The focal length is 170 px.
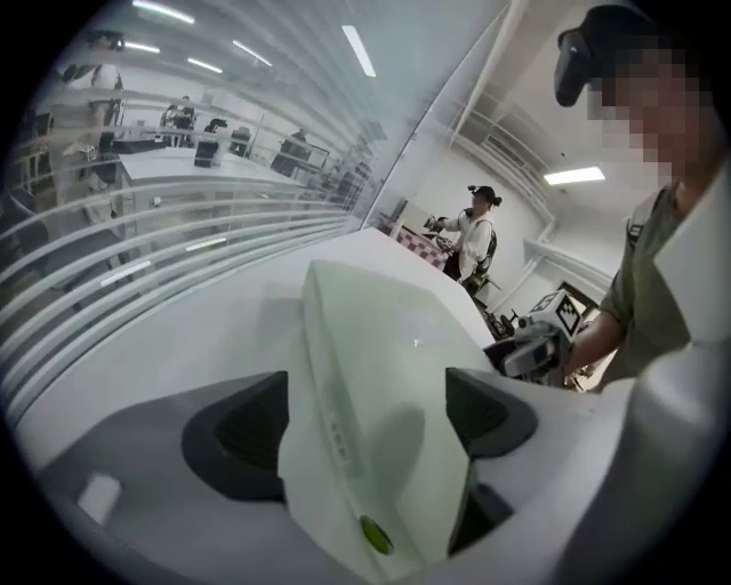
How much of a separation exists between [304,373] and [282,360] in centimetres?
2.2

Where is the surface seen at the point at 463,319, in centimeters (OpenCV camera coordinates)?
(27.6, 8.6, 45.3)

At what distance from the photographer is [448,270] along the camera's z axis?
1.431 meters

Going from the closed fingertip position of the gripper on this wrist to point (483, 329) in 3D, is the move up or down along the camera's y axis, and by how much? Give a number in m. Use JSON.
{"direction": "down", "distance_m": 0.075}

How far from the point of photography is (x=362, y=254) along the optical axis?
463 mm

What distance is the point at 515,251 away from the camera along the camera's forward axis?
10.691ft

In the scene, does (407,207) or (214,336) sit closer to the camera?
(214,336)

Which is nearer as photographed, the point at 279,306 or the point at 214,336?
the point at 214,336

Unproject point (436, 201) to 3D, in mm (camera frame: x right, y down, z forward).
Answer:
(1512, -1899, 3335)

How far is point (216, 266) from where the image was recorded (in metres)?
0.165

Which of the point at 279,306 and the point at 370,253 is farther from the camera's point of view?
the point at 370,253

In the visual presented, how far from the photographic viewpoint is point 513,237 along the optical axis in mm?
3166

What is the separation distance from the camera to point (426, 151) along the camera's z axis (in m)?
0.968

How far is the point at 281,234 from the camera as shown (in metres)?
0.264

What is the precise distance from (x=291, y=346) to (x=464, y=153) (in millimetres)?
4584

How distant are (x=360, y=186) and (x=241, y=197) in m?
0.361

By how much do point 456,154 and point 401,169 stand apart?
3.674 m

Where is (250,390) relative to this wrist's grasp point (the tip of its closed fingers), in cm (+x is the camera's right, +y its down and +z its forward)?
(-5.3, -1.5, -5.6)

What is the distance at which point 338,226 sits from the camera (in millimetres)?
479

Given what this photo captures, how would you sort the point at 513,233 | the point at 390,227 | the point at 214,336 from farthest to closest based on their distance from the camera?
the point at 513,233
the point at 390,227
the point at 214,336

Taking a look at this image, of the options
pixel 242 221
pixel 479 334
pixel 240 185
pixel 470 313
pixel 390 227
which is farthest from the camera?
pixel 390 227

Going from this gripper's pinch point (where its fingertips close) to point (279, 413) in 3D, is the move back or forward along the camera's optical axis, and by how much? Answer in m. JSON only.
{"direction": "back", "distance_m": 0.045}

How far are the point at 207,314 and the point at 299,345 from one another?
0.098 meters

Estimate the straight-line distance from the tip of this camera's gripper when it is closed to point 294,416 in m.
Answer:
0.073

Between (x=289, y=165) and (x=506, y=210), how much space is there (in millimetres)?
4571

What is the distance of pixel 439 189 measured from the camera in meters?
3.236

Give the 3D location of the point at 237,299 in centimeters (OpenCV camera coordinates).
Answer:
(-14.2, 1.1, 16.3)
